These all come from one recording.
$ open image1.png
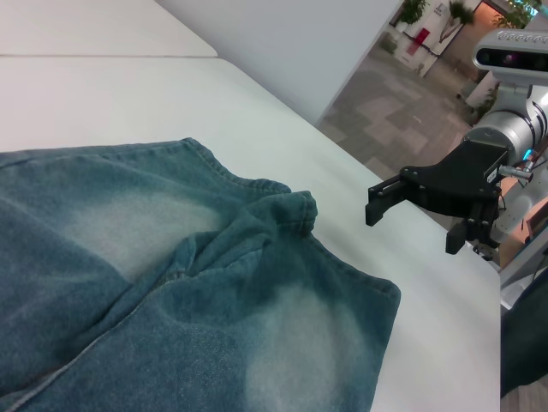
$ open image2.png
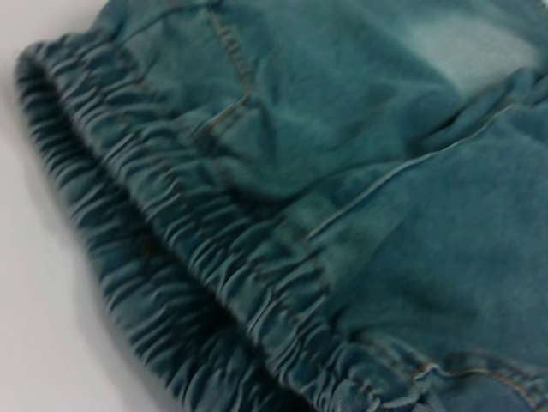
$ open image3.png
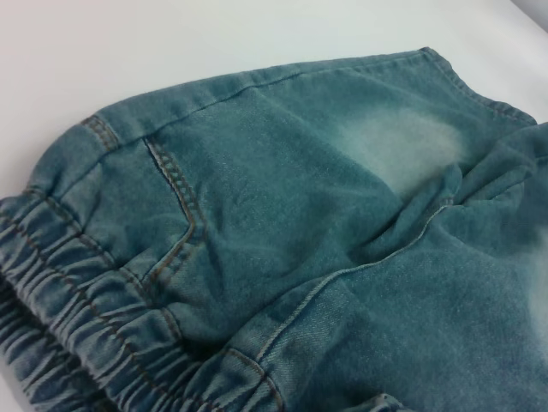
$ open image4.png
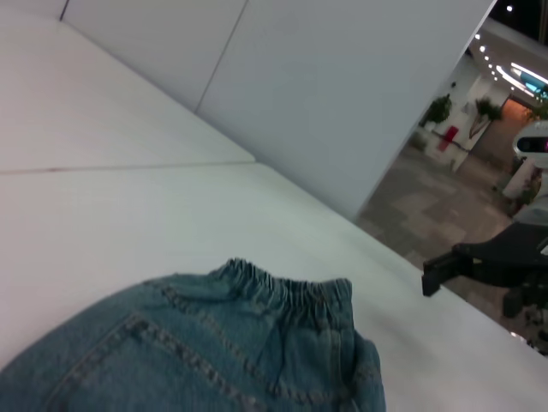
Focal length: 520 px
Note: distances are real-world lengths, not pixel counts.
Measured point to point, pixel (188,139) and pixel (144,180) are 0.24 m apart.
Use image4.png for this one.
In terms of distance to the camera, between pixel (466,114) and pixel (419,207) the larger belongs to pixel (466,114).
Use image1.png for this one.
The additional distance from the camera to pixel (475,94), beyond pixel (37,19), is 6.69 m.
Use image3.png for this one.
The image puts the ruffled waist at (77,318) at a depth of 0.21 m.
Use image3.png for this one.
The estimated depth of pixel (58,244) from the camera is 0.23 m.
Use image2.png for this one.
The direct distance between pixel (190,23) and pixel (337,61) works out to 0.09 m.
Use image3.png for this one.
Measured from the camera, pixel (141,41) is 0.37 m away.
